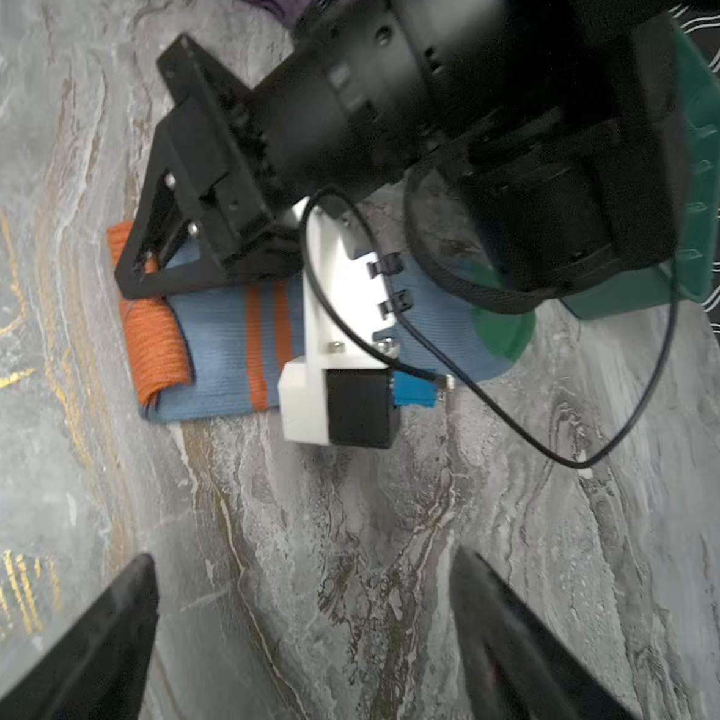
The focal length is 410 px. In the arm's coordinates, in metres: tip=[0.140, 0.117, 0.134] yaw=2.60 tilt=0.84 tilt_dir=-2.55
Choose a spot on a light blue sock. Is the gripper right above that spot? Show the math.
Light blue sock: pixel (224, 348)
Spot straight below the gripper: (193, 520)
Error right in the picture ≈ 0.008 m
Error up in the picture ≈ 0.081 m
Picture right, in the arm's axes = (cos(yaw), sin(yaw)) = (cos(2.60), sin(2.60)) = (-0.857, 0.516)
Picture up, in the arm's axes = (-sin(yaw), cos(yaw)) = (-0.516, -0.857)
Move = error right · picture right + error up · picture up = 0.008 · (-0.857, 0.516) + 0.081 · (-0.516, -0.857) = (-0.049, -0.065) m
Goal = tip + move = (0.140, 0.117) + (-0.049, -0.065) = (0.091, 0.052) m
Distance to move = √((-0.049)² + (-0.065)²) = 0.081 m
Lined up (within 0.02 m)? 0.081 ≥ 0.02, so no
